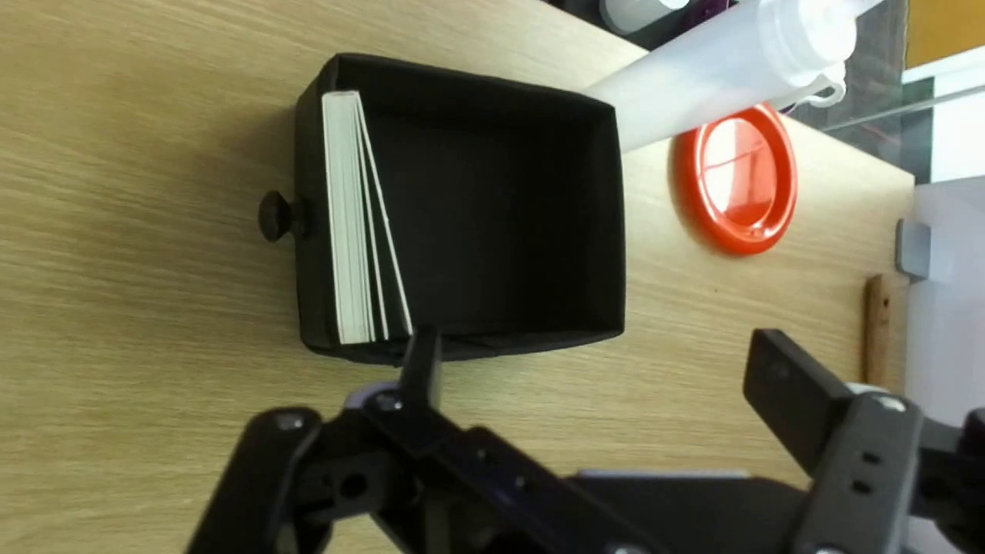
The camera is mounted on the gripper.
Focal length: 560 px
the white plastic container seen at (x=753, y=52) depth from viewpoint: 10.6 in
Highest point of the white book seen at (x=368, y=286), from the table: 4.1 in
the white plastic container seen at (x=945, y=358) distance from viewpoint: 22.5 in
